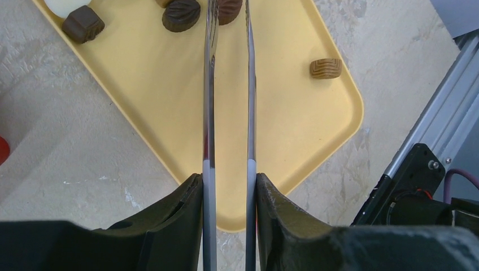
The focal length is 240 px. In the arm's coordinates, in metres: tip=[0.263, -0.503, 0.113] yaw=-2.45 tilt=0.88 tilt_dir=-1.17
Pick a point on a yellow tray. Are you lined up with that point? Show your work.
Yellow tray: pixel (142, 59)
Going straight down, the gripper lands at: (202, 163)
Offset right in the picture ≈ -0.056 m
Offset up in the picture ≈ 0.093 m
Picture right, in the arm's axes = (cos(yaw), sin(yaw)) = (cos(-2.45), sin(-2.45)) = (-0.770, -0.638)
Picture up, in the arm's axes = (-sin(yaw), cos(yaw)) = (0.638, -0.770)
Move = offset right × picture right + offset up × picture up = -0.056 × (-0.770, -0.638) + 0.093 × (0.638, -0.770) = (0.102, -0.036) m
Goal = tip + move = (0.263, -0.503) + (0.102, -0.036) = (0.365, -0.539) m
Distance to move = √(0.102² + (-0.036)²) = 0.108 m
Lined up (within 0.02 m)? 0.108 ≥ 0.02, so no
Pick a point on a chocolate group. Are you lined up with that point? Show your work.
Chocolate group: pixel (178, 15)
Going straight down, the gripper lands at: (202, 163)
Offset right in the picture ≈ -0.026 m
Offset up in the picture ≈ 0.130 m
Picture right, in the arm's axes = (cos(yaw), sin(yaw)) = (cos(-2.45), sin(-2.45)) = (-0.770, -0.638)
Picture up, in the arm's axes = (-sin(yaw), cos(yaw)) = (0.638, -0.770)
Move = offset right × picture right + offset up × picture up = -0.026 × (-0.770, -0.638) + 0.130 × (0.638, -0.770) = (0.103, -0.084) m
Goal = tip + move = (0.263, -0.503) + (0.103, -0.084) = (0.366, -0.587) m
Distance to move = √(0.103² + (-0.084)²) = 0.133 m
Lined up (within 0.02 m)? 0.133 ≥ 0.02, so no
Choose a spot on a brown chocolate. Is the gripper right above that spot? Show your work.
Brown chocolate: pixel (83, 25)
Going straight down, the gripper lands at: (202, 163)
Offset right in the picture ≈ -0.095 m
Offset up in the picture ≈ 0.107 m
Picture right, in the arm's axes = (cos(yaw), sin(yaw)) = (cos(-2.45), sin(-2.45)) = (-0.770, -0.638)
Picture up, in the arm's axes = (-sin(yaw), cos(yaw)) = (0.638, -0.770)
Move = offset right × picture right + offset up × picture up = -0.095 × (-0.770, -0.638) + 0.107 × (0.638, -0.770) = (0.141, -0.022) m
Goal = tip + move = (0.263, -0.503) + (0.141, -0.022) = (0.404, -0.525) m
Distance to move = √(0.141² + (-0.022)²) = 0.143 m
Lined up (within 0.02 m)? 0.143 ≥ 0.02, so no
